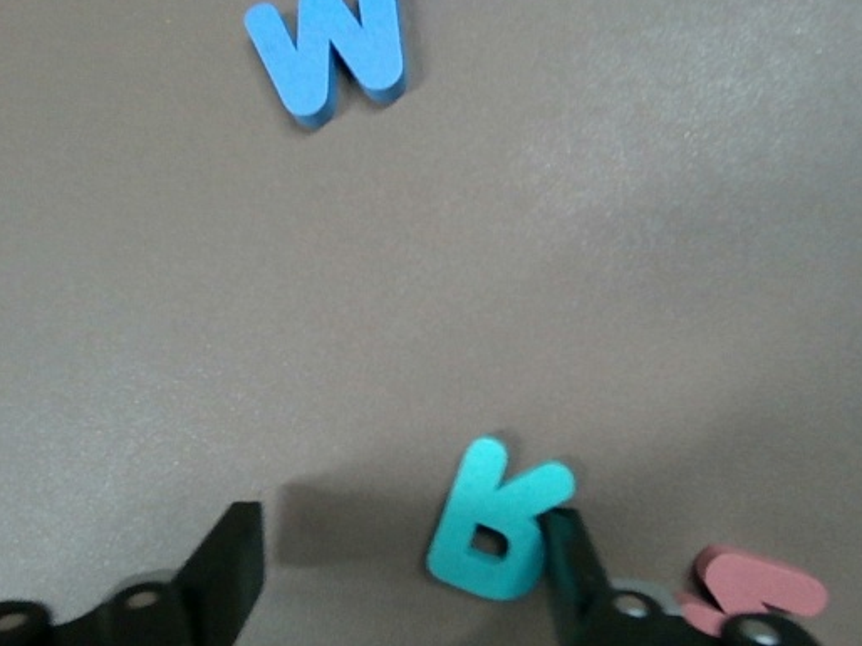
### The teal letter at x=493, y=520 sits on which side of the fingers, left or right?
right

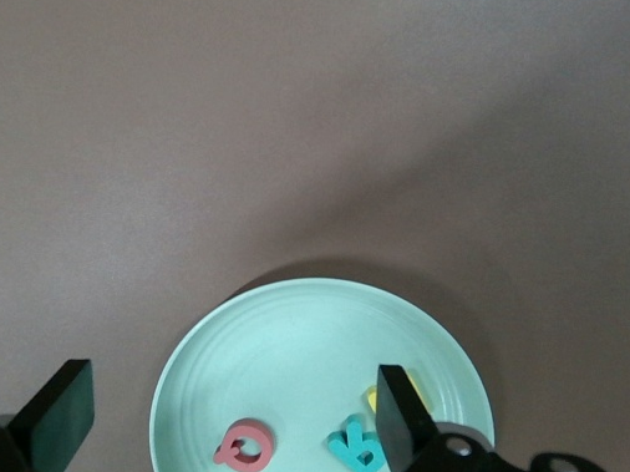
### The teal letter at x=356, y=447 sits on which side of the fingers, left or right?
right

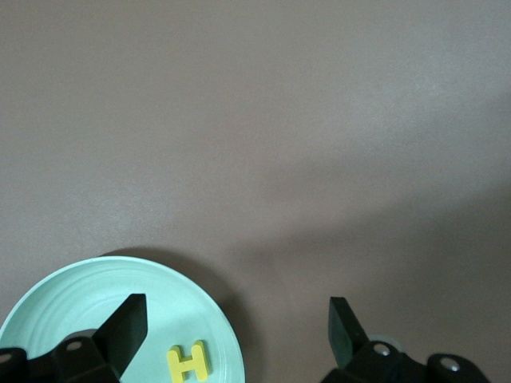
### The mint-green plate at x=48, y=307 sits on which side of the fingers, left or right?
left

